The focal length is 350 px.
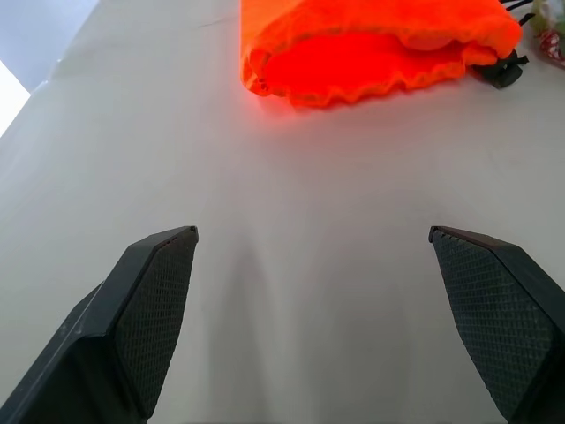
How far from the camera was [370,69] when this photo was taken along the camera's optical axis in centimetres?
18.1

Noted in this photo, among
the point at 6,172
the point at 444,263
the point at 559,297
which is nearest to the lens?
the point at 559,297

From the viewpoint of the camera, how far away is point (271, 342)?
11.7 centimetres

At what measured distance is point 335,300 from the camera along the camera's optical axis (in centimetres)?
11.9

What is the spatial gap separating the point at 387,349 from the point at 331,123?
119 mm

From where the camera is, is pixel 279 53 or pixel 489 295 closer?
pixel 489 295

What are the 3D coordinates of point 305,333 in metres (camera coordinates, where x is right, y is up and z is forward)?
(0.007, -0.040, 0.116)

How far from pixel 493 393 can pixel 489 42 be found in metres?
0.152

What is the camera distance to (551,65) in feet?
0.582

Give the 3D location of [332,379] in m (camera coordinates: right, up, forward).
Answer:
(0.015, -0.050, 0.104)

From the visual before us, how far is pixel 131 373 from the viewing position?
0.200 feet

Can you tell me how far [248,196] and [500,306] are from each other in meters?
0.115

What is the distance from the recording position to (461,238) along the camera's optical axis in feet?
0.287

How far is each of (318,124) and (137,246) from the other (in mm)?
132

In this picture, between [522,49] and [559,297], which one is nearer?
[559,297]

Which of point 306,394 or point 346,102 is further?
point 346,102

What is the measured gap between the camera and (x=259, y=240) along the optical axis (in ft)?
0.473

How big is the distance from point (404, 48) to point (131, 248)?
16.9 centimetres

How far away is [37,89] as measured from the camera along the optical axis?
0.273 metres

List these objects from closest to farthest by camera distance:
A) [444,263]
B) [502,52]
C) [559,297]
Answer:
[559,297]
[444,263]
[502,52]

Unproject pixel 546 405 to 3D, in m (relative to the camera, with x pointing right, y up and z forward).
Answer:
(0.046, -0.034, 0.061)

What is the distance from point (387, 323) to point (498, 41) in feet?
0.456

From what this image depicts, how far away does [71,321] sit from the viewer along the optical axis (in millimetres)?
59
